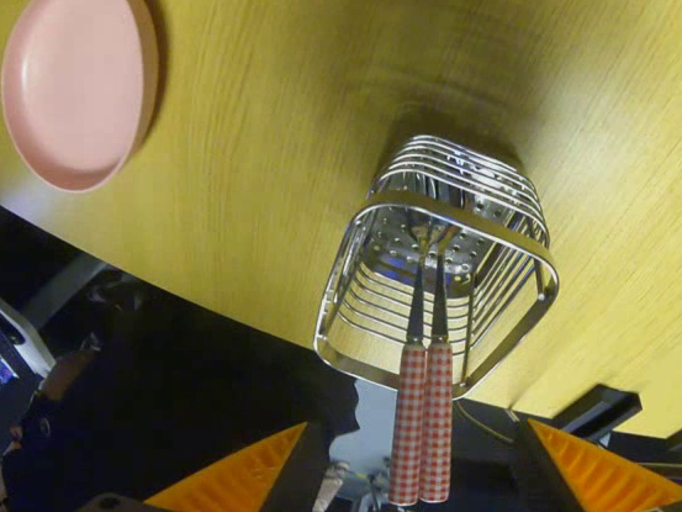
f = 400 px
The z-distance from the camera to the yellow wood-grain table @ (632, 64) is 0.13 m.
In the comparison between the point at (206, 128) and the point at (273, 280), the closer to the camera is the point at (206, 128).
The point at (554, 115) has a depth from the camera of 0.16 m.
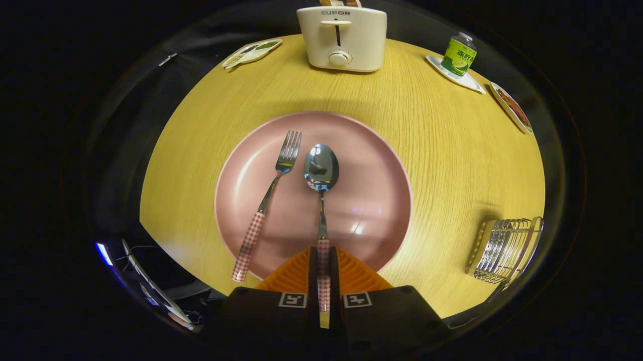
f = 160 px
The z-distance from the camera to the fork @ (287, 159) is 0.18 m.
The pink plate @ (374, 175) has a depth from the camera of 0.17 m.
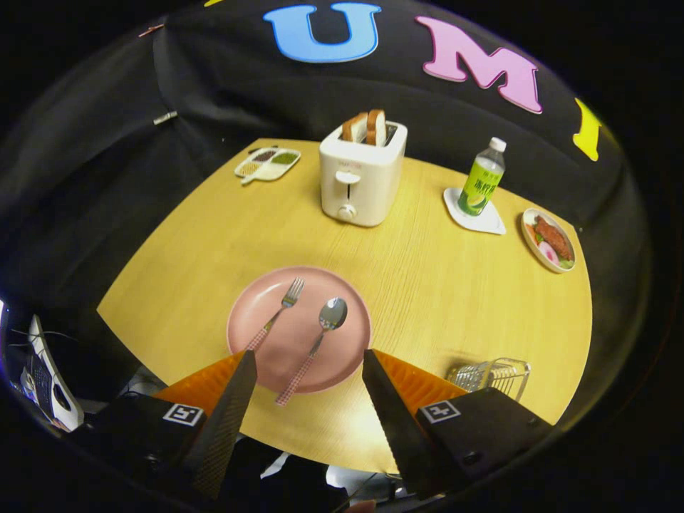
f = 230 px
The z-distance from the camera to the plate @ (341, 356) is 0.29 m.
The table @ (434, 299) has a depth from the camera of 0.34 m.
